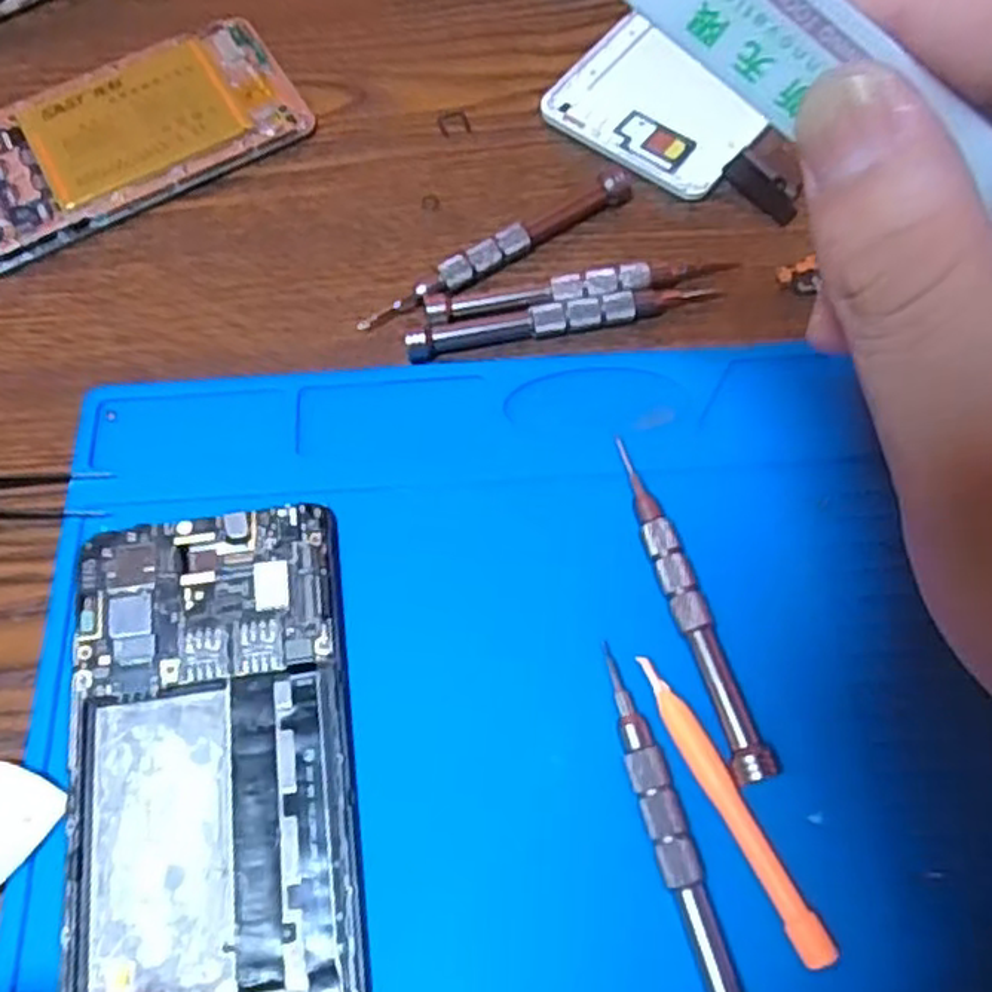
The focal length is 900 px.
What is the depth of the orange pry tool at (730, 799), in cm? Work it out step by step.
Edges: (640, 656), (827, 969)
Physical size parallel to the image plane: about 9.2 cm
Size in the image = sqrt((827 - 640)^2 + (969 - 656)^2) = 365 px
Depth = focal length * physical size / size in the image = 900 * 9.2 / 365 = 22.7 cm
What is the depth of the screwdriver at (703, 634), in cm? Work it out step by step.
Edges: (616, 437), (765, 779)
Physical size parallel to the image plane: about 10.3 cm
Size in the image = sqrt((765 - 616)^2 + (779 - 437)^2) = 373 px
Depth = focal length * physical size / size in the image = 900 * 10.3 / 373 = 24.9 cm
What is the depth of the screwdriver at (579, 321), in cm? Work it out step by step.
Edges: (404, 347), (713, 290)
Physical size parallel to the image plane: about 10.1 cm
Size in the image = sqrt((713 - 404)^2 + (347 - 290)^2) = 314 px
Depth = focal length * physical size / size in the image = 900 * 10.1 / 314 = 28.9 cm
